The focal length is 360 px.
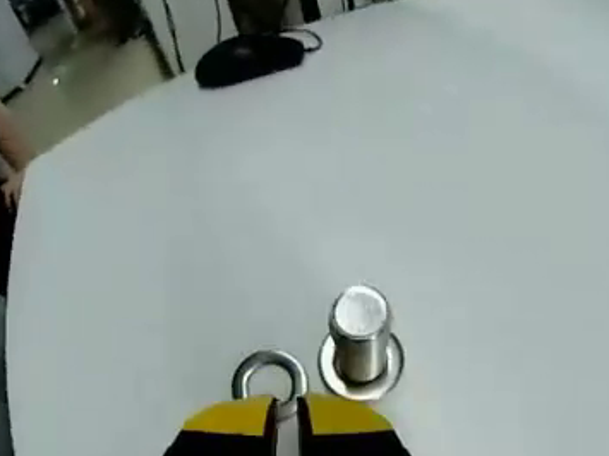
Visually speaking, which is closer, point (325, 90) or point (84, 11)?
point (325, 90)

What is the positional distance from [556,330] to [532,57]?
310 millimetres

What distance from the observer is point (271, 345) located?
0.172 meters

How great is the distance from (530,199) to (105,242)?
0.292 m

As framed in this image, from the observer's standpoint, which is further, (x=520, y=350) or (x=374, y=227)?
(x=374, y=227)

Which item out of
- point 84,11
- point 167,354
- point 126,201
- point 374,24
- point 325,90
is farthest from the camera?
point 84,11

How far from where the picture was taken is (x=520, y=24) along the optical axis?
0.362 metres

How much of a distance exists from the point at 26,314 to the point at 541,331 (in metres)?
0.330

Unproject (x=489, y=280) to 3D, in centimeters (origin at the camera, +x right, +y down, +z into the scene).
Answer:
(9.9, 2.7, 17.3)

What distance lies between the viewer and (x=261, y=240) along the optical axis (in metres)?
0.213

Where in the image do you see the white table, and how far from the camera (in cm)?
(524, 168), 21.5 cm

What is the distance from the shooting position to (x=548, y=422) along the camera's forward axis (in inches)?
4.83

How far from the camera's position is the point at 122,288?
206mm

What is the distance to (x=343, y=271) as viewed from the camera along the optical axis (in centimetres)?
19.2

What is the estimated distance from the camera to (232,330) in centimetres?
18.0

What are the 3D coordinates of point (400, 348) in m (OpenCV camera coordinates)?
(0.044, 0.054, 0.154)

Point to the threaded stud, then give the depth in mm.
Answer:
(359, 328), 101 mm

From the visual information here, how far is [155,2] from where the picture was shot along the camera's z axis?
4.838 ft

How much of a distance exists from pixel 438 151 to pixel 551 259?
0.106 metres
